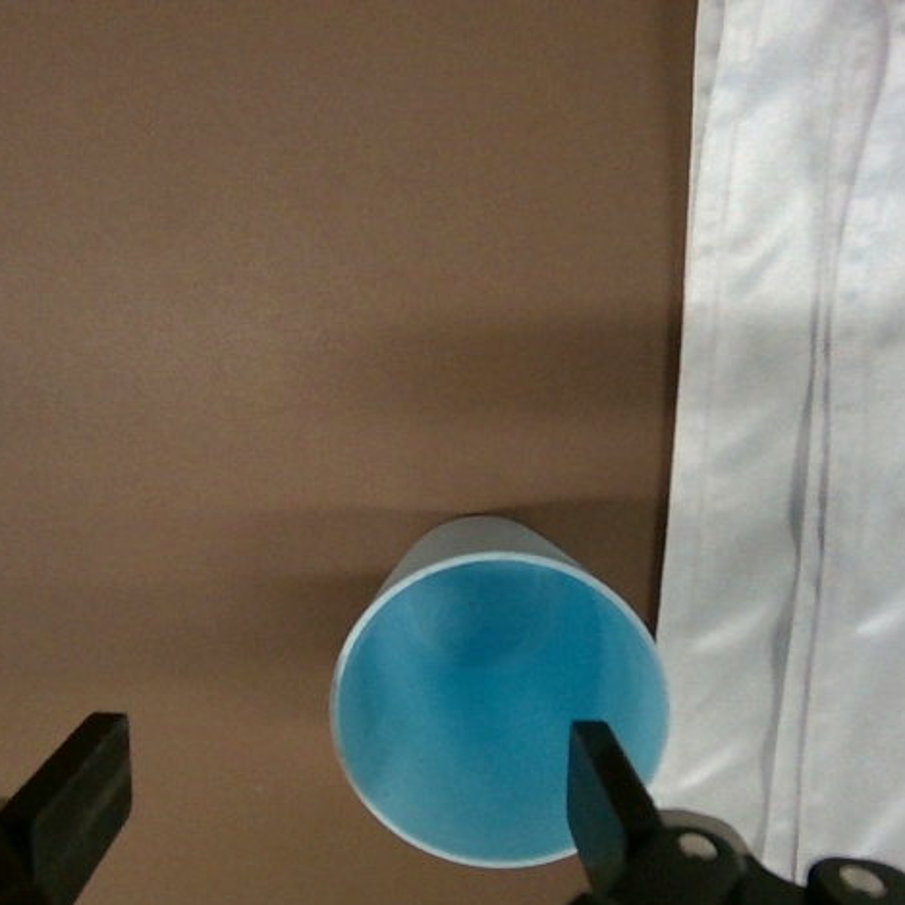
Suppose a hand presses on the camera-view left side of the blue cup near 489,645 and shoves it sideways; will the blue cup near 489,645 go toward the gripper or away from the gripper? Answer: Away from the gripper.
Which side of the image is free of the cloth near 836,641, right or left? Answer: Left.
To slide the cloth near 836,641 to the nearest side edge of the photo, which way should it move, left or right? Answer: Right.
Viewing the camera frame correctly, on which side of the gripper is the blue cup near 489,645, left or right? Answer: Right.
